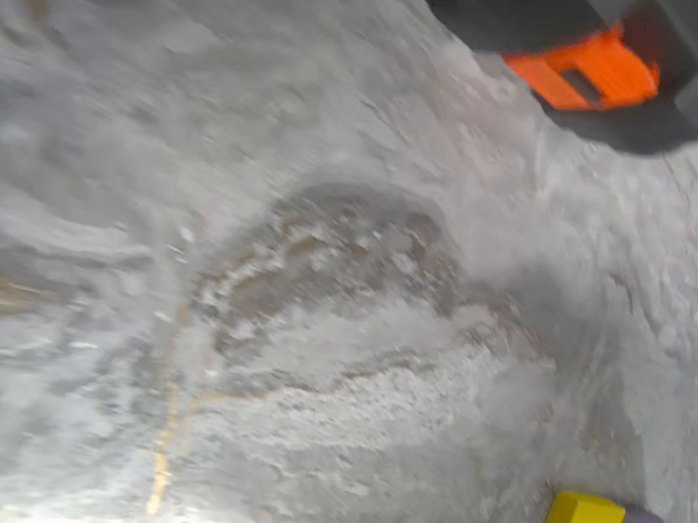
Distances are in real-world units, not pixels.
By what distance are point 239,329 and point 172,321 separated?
23mm

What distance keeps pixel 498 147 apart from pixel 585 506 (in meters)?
0.205

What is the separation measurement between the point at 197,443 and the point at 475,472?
149 mm

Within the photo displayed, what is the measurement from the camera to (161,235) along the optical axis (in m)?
0.174

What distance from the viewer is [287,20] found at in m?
0.186

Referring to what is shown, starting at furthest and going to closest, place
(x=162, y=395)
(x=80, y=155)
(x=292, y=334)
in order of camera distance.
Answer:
(x=292, y=334)
(x=162, y=395)
(x=80, y=155)

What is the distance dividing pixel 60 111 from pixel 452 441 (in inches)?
8.02

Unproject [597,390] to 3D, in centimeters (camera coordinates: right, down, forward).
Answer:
(15.2, 7.4, 31.7)

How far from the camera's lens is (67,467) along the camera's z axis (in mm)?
169

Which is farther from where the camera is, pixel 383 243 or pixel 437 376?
pixel 437 376

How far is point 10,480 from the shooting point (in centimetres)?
16.2

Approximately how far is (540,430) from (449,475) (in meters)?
0.068

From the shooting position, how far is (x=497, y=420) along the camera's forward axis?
0.891ft

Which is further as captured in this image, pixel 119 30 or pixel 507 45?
pixel 507 45

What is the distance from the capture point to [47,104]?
0.154m

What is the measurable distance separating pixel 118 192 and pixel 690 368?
0.391 metres

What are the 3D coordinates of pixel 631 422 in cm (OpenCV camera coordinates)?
(18.9, 10.2, 34.4)

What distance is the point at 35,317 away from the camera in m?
0.160

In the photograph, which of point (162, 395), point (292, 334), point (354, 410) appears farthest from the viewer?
point (354, 410)

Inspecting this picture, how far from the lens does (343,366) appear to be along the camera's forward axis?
217 mm

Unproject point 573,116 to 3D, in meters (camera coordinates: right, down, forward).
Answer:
(0.096, -0.057, 0.227)

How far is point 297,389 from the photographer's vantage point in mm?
207
